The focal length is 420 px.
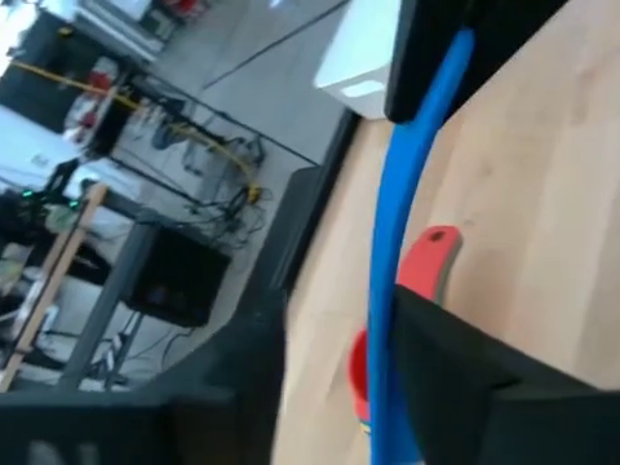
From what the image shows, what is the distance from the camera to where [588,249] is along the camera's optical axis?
0.268 m

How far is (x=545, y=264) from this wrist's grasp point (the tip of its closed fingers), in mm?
232

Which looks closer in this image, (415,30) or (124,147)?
(415,30)

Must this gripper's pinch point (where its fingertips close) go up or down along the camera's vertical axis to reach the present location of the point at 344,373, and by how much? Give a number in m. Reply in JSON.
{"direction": "down", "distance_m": 0.107}

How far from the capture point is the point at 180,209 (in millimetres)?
3231

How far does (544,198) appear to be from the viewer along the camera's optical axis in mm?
306

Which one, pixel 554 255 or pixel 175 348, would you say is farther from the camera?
pixel 175 348

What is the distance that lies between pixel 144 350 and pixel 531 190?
305.7 cm

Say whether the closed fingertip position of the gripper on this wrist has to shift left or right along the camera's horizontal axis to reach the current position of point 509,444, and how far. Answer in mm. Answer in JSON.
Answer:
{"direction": "right", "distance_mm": 19}

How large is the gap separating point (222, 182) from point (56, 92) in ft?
3.921

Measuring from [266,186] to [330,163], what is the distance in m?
2.202

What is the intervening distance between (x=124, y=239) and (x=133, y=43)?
10.406 feet

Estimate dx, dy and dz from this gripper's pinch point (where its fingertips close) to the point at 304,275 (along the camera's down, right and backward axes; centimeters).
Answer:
(3.0, -1.5, -37.4)

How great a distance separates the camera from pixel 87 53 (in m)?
2.383

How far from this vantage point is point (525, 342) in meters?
0.272

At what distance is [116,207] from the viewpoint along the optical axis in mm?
2552

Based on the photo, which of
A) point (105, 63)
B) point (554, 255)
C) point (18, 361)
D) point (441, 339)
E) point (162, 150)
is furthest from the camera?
point (162, 150)

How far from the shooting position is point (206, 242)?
2.584m

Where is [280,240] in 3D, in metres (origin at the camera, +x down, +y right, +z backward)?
(0.045, -0.157, -2.237)

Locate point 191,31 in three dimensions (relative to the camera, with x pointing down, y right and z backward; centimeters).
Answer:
(-240.1, -141.6, -496.0)

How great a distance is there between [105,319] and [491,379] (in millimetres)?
2750

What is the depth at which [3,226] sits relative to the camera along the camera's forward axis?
237.3 centimetres

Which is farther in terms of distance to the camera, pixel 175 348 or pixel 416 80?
pixel 175 348

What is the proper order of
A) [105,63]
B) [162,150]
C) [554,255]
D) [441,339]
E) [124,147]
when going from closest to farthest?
[441,339], [554,255], [105,63], [124,147], [162,150]

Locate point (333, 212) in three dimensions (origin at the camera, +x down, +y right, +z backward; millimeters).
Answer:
(-23, 28, -494)

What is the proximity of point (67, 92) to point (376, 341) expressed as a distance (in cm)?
282.4

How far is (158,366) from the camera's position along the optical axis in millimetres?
2693
